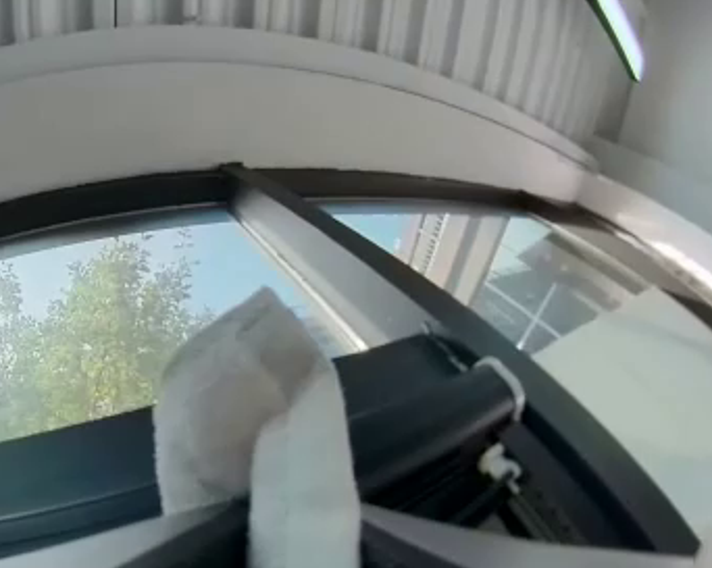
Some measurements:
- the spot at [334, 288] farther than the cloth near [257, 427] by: 13.6 inches.
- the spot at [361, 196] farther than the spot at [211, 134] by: 13.8 inches.
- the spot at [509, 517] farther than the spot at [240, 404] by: 3.3 inches.
